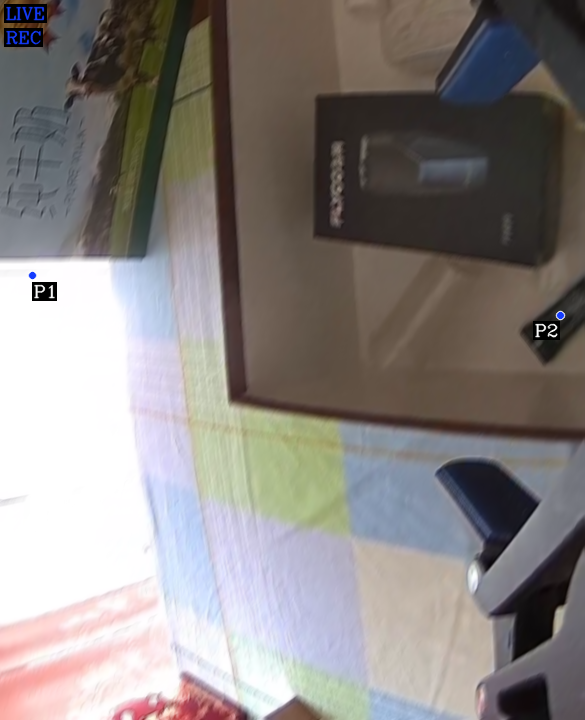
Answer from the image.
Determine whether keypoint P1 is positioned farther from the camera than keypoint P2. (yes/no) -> yes
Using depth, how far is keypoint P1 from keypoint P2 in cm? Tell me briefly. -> Just about 151.7 centimeters.
